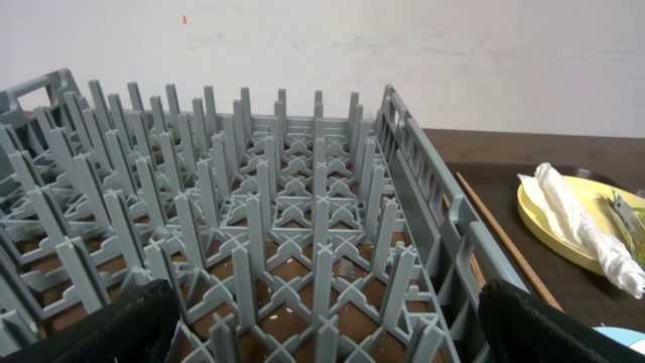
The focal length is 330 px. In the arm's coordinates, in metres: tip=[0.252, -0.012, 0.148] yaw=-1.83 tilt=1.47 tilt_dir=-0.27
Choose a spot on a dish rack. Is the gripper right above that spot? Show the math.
Dish rack: at (227, 203)
Spot straight below the gripper: below the picture
Offset right in the picture ~ -0.100 m
Offset up in the picture ~ 0.238 m
Picture right, in the arm's axes = (cos(yaw), sin(yaw)) = (cos(-1.83), sin(-1.83)) = (-0.256, -0.967)
Picture up, in the arm's axes = (-sin(yaw), cos(yaw)) = (0.967, -0.256)
Move = offset right * picture right + offset up * picture up = -0.100 * (-0.256, -0.967) + 0.238 * (0.967, -0.256) = (0.256, 0.036) m
Target = tip + move = (0.252, -0.012) + (0.256, 0.036) = (0.508, 0.024) m
Distance to move = sqrt(0.256**2 + 0.036**2) = 0.259 m
Lined up (within 0.02 m)? 0.259 >= 0.02, so no
